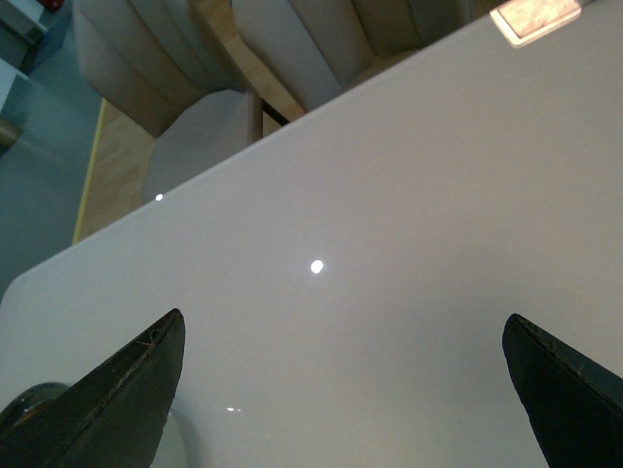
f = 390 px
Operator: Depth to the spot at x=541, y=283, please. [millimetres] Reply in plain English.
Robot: Close to 377 mm.
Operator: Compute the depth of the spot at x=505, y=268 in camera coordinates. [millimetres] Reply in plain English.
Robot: Its depth is about 399 mm.
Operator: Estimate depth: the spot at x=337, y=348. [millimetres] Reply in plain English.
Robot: 443 mm.
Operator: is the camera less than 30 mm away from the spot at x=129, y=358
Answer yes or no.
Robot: No
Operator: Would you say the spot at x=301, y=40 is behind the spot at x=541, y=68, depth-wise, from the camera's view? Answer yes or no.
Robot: Yes
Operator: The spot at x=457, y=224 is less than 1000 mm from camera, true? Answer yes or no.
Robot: Yes
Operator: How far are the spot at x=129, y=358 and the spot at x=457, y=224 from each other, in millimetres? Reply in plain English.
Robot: Close to 423 mm.
